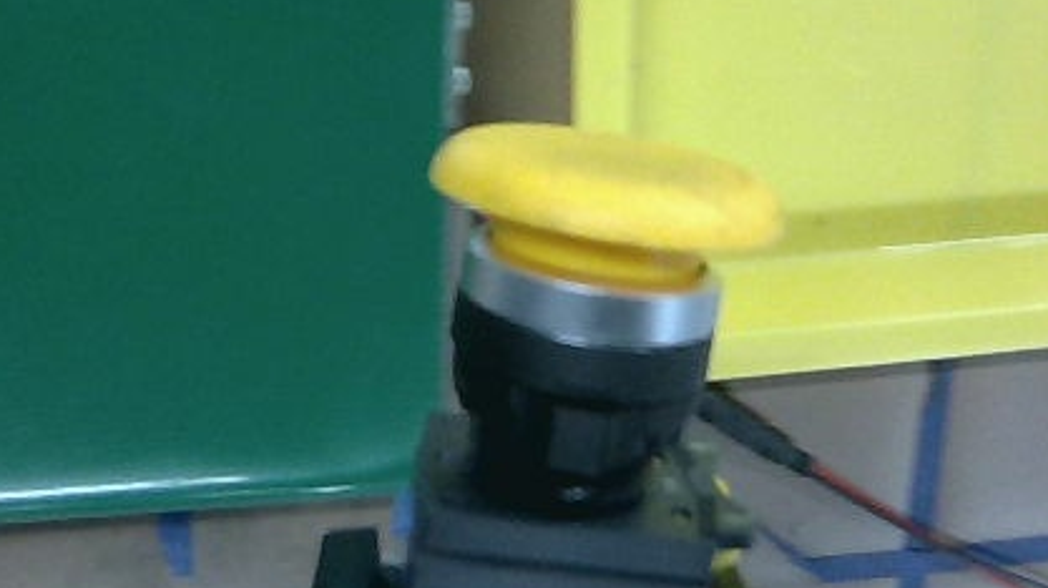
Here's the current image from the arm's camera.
| the yellow button end-to-end length | 4.1 cm |
| depth to the yellow button | 12.9 cm |
